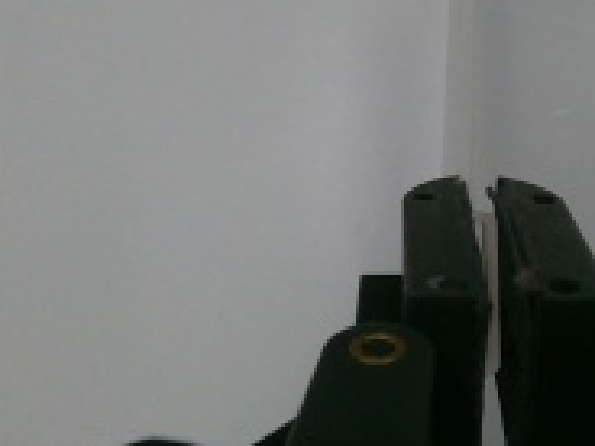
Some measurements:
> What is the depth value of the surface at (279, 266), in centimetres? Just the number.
14.4
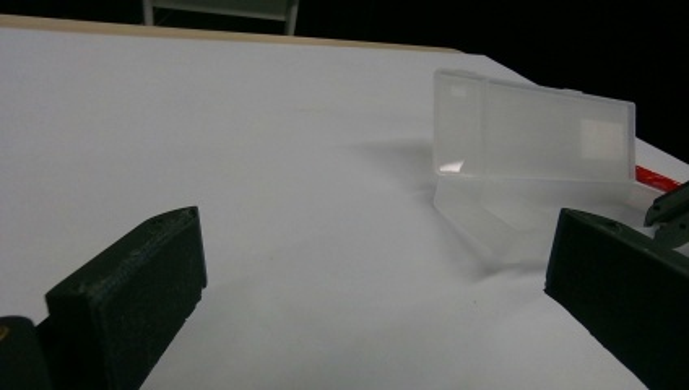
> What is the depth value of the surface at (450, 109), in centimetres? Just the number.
23.4
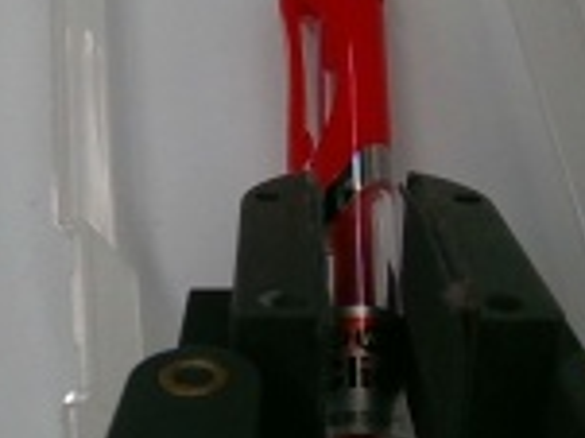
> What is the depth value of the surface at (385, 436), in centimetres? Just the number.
8.5
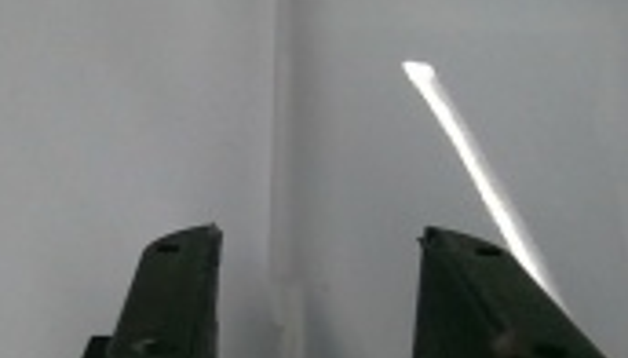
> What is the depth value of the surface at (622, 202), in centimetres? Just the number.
14.2
